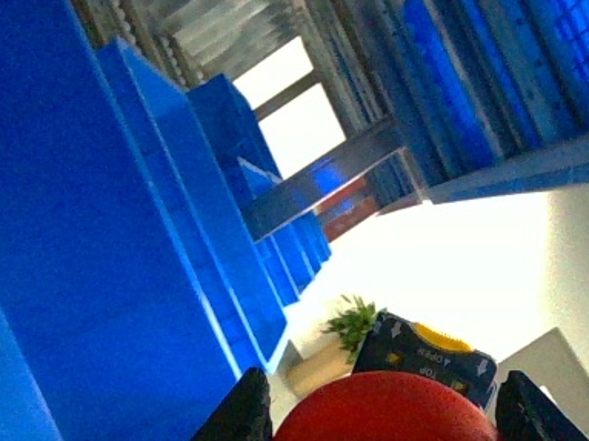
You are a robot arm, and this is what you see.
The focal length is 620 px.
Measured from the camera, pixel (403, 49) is 101.2 centimetres away.
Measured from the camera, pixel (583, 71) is 49.8 centimetres away.
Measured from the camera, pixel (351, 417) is 8.5 centimetres away.
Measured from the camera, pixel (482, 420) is 8.7 centimetres away.
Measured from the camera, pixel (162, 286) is 55.4 centimetres away.
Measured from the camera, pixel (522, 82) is 53.6 centimetres away.
